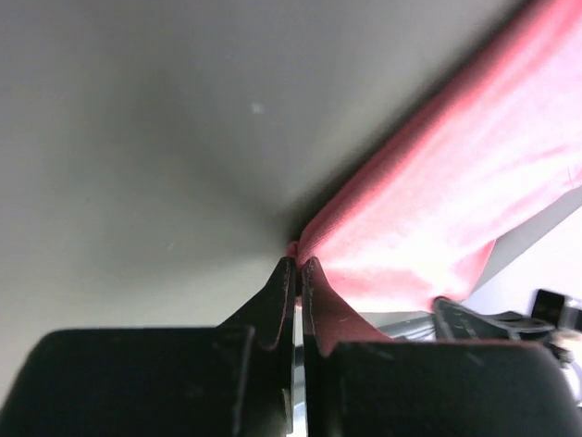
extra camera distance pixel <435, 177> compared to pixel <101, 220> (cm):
6
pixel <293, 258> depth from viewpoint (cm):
14
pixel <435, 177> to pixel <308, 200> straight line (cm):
6
